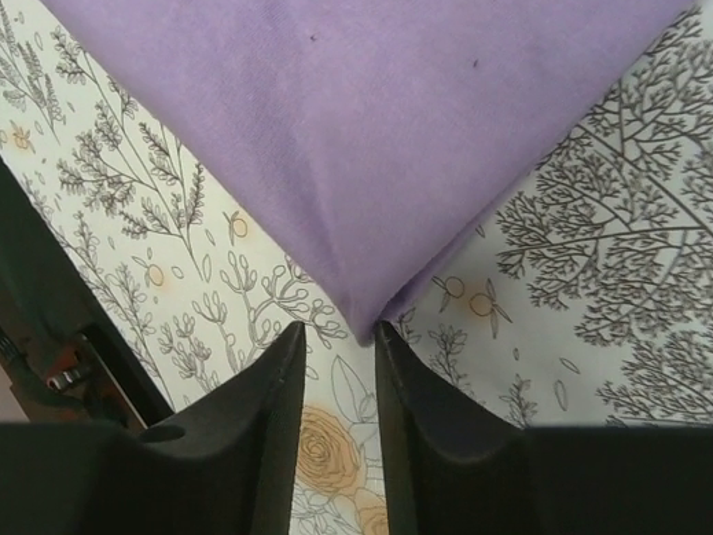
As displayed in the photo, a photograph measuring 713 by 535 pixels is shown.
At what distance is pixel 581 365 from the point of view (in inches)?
5.71

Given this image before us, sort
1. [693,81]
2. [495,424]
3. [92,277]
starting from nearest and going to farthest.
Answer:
[495,424] < [693,81] < [92,277]

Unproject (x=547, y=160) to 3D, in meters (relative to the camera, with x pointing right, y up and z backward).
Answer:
(0.047, 0.026, -0.134)

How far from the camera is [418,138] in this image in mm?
140

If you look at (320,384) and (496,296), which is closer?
(496,296)

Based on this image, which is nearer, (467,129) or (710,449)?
(710,449)

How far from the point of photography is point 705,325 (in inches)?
5.02

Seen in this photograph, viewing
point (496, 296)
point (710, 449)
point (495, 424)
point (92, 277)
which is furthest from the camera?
point (92, 277)

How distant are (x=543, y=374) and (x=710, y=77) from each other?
8.2 centimetres

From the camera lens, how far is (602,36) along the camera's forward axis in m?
0.12

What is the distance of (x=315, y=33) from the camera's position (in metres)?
0.14

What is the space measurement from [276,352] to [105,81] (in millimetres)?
147

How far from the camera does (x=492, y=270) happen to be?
149mm

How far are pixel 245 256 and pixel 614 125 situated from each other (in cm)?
12.5

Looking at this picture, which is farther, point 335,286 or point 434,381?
point 335,286

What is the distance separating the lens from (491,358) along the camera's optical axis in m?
0.16

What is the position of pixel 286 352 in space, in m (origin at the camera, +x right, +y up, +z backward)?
(-0.015, -0.018, -0.116)

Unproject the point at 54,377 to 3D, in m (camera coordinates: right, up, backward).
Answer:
(-0.164, -0.060, -0.287)

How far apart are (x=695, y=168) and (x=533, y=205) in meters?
0.04

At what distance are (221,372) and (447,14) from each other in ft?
0.52

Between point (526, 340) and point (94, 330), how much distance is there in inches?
8.08

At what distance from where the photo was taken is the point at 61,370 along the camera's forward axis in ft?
0.92

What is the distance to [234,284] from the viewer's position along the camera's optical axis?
0.657 feet
